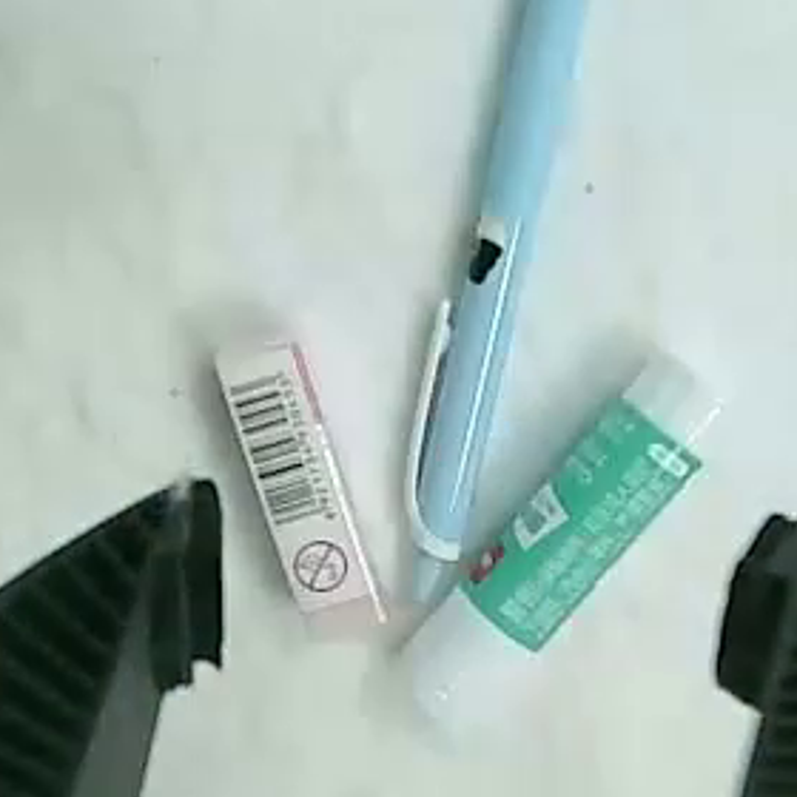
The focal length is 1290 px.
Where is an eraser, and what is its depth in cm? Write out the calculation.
Position in the image: (297, 482)
Edges: (253, 344), (340, 606)
Span in pixels = sqrt((340 - 253)^2 + (606 - 344)^2) = 276 px
True span: about 5.6 cm
Distance from the camera = focal length * true span / span in pixels = 1290 * 5.6 / 276 = 26.2 cm
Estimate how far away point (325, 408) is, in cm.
25.5
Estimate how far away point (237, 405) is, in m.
0.250
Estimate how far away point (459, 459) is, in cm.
25.3
